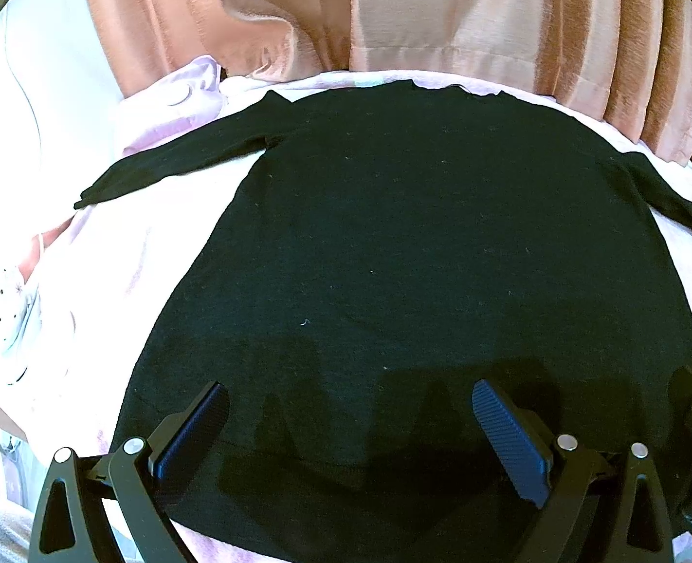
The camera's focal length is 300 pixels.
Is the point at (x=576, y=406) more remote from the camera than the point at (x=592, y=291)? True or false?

false

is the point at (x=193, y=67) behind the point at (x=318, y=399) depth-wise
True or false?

true

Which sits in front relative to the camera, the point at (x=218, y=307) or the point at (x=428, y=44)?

point at (x=218, y=307)

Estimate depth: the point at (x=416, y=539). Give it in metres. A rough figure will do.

0.09

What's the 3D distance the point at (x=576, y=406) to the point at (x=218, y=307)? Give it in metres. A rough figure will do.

0.21

